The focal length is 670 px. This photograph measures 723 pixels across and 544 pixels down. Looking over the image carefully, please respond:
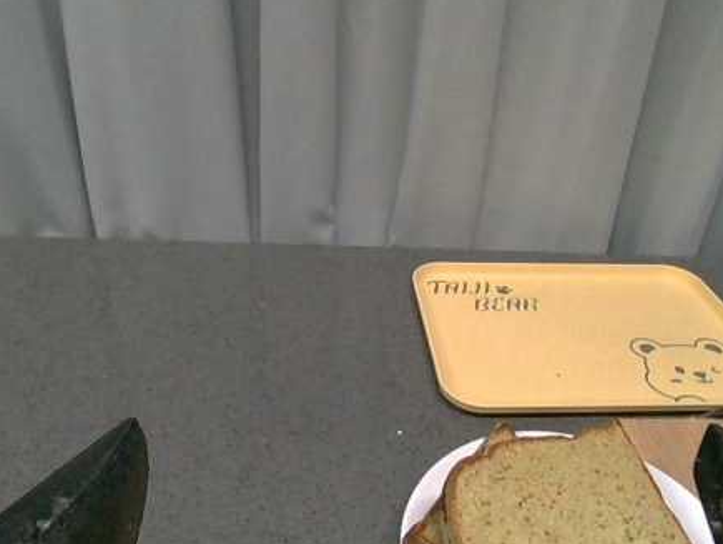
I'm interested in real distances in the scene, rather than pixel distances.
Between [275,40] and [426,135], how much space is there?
173 millimetres

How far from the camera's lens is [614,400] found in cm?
53.9

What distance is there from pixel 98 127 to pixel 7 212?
15.2cm

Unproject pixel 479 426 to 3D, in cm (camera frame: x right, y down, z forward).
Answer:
(9.1, 11.9, 50.6)

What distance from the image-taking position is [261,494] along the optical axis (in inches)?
17.02

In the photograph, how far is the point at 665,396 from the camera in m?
0.548

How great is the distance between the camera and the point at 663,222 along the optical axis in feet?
2.506

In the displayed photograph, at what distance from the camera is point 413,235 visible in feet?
2.450

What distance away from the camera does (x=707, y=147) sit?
0.714 m

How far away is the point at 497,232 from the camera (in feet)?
2.472

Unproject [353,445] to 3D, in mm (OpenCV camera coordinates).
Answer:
(-6, 127, 479)

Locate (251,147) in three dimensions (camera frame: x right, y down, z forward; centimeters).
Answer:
(-11.6, -13.1, 71.3)

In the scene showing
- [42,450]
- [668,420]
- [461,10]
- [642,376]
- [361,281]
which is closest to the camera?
[42,450]

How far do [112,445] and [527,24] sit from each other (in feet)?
2.104

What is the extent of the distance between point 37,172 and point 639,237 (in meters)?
0.677

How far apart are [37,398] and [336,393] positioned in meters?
0.234

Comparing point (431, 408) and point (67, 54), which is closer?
point (431, 408)

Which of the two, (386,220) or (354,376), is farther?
(386,220)

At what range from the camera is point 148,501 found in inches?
16.60

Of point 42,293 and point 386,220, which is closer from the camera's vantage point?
point 42,293

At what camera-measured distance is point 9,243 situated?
0.723 metres

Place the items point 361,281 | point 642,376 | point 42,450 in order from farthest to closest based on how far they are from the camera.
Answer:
1. point 361,281
2. point 642,376
3. point 42,450

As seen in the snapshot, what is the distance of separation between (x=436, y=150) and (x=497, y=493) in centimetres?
42.1
